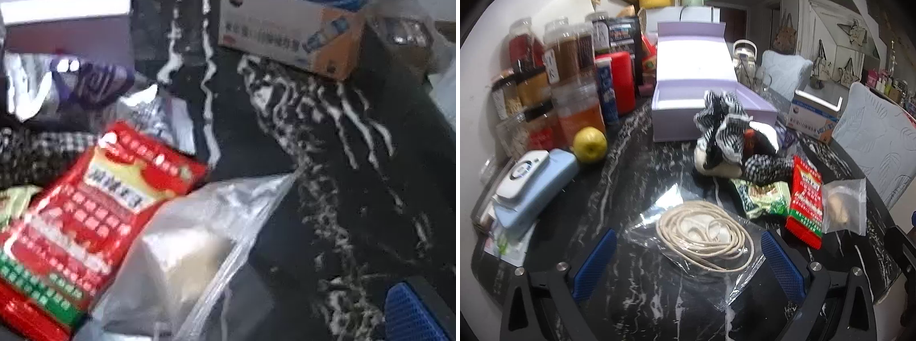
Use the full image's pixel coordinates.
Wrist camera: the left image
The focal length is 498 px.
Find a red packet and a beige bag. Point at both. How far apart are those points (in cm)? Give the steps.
Red packet: pixel (95, 227), depth ~ 23.1 cm
Beige bag: pixel (192, 259), depth ~ 18.8 cm
Difference in the image plane ~ 4.5 cm
Depth difference = 23.1 - 18.8 = 4.3 cm
Distance = sqrt(difference in the image plane**2 + depth difference**2) = sqrt(4.5**2 + 4.3**2) = 6.2 cm
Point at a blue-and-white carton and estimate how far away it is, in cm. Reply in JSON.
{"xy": [296, 10], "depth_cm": 37.3}
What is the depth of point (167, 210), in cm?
21.6
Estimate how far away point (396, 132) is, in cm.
32.4
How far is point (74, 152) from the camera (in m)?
0.270
